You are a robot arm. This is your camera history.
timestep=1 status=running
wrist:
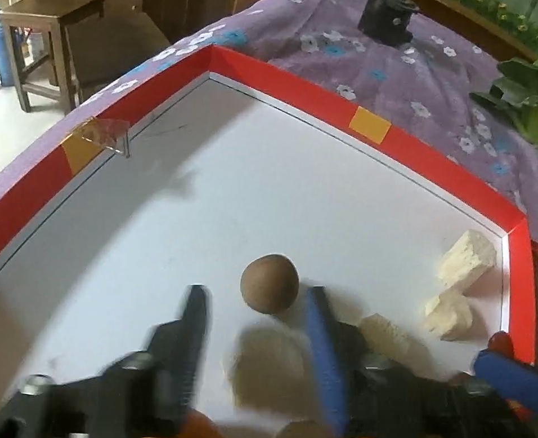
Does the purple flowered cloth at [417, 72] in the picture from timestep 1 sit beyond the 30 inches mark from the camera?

no

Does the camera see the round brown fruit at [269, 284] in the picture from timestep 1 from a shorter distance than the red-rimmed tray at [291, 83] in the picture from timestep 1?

yes

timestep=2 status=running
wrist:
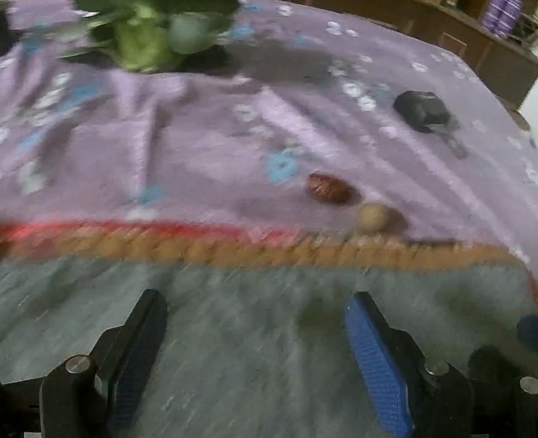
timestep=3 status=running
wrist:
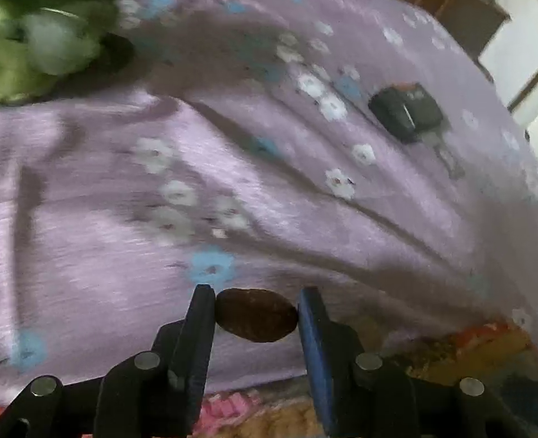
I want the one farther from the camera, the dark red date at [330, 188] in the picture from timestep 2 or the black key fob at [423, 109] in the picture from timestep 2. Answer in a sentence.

In terms of distance to the camera, between the dark red date at [330, 188] in the picture from timestep 2 and the black key fob at [423, 109] in the picture from timestep 2 the larger belongs to the black key fob.

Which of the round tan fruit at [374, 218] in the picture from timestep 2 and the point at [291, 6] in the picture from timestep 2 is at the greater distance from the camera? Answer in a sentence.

Checking the round tan fruit at [374, 218] in the picture from timestep 2 against the point at [291, 6] in the picture from timestep 2, the farther from the camera turns out to be the point at [291, 6] in the picture from timestep 2.

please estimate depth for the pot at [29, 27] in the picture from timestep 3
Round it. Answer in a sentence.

Along the camera's viewing axis, the pot at [29, 27] in the picture from timestep 3 is 5 inches out.

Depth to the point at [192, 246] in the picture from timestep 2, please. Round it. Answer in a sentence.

Seen from the camera, the point at [192, 246] in the picture from timestep 2 lies at a depth of 7 inches.

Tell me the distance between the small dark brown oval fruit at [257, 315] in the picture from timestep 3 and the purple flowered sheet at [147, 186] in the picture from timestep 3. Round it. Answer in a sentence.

The distance from the small dark brown oval fruit at [257, 315] in the picture from timestep 3 to the purple flowered sheet at [147, 186] in the picture from timestep 3 is 4 inches.

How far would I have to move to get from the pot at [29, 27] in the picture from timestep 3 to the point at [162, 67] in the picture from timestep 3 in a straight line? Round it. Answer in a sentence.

The distance of the pot at [29, 27] in the picture from timestep 3 from the point at [162, 67] in the picture from timestep 3 is about 4 inches.

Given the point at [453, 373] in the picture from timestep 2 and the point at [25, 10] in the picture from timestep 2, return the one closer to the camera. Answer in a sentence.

Of the point at [453, 373] in the picture from timestep 2 and the point at [25, 10] in the picture from timestep 2, nearest the camera position is the point at [453, 373] in the picture from timestep 2.

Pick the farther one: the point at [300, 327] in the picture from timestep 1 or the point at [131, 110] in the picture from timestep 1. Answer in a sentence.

Looking at the point at [300, 327] in the picture from timestep 1 and the point at [131, 110] in the picture from timestep 1, the one further back is the point at [131, 110] in the picture from timestep 1.

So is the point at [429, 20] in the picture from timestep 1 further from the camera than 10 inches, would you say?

yes

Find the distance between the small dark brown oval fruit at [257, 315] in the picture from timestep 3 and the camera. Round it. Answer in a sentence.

The image puts the small dark brown oval fruit at [257, 315] in the picture from timestep 3 at a depth of 5 inches.

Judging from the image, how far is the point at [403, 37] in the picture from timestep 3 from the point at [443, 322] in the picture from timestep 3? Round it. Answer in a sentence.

The estimated distance from the point at [443, 322] in the picture from timestep 3 to the point at [403, 37] in the picture from timestep 3 is 13 inches.

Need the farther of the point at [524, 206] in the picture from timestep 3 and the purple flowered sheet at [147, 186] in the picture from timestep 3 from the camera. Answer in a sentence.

From the camera's viewpoint, the farther of the point at [524, 206] in the picture from timestep 3 and the purple flowered sheet at [147, 186] in the picture from timestep 3 is the point at [524, 206] in the picture from timestep 3.

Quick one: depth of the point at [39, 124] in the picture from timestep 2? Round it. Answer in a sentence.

Along the camera's viewing axis, the point at [39, 124] in the picture from timestep 2 is 9 inches out.

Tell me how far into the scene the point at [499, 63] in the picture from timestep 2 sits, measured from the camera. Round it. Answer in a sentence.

Measured from the camera, the point at [499, 63] in the picture from timestep 2 is 44 inches away.

